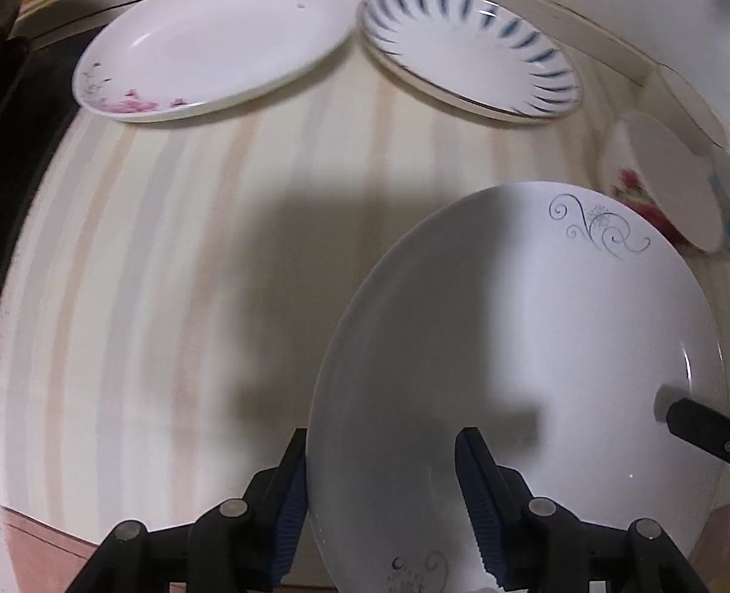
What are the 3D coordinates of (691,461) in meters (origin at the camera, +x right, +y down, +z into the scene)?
(0.161, 0.076, 0.115)

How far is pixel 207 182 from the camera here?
0.667ft

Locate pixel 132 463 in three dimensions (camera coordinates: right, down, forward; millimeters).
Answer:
(-124, 82, 151)

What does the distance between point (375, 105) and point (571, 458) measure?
0.808 feet

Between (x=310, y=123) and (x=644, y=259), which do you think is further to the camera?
(x=310, y=123)

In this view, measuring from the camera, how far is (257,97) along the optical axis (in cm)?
22.7

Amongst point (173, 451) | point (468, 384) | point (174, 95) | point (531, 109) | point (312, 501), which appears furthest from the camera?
point (531, 109)

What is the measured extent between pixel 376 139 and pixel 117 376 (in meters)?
0.21

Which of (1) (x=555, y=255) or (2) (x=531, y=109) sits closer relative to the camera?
(1) (x=555, y=255)

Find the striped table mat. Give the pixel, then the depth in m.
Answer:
(153,268), 0.183 m

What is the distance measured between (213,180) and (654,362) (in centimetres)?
26.0

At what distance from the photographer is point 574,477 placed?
0.13m

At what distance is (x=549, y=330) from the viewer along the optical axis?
13.9 centimetres

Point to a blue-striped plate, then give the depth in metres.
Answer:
(474, 51), 0.282 metres

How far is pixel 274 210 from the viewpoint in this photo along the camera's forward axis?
204 millimetres

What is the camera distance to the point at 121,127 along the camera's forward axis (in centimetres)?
20.7

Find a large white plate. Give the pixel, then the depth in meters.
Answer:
[527,353], 0.137 meters

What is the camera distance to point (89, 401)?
156 millimetres

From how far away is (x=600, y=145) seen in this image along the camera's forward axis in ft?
0.91

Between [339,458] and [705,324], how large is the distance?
0.608ft

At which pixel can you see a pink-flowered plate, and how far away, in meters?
(214, 45), 0.241 meters
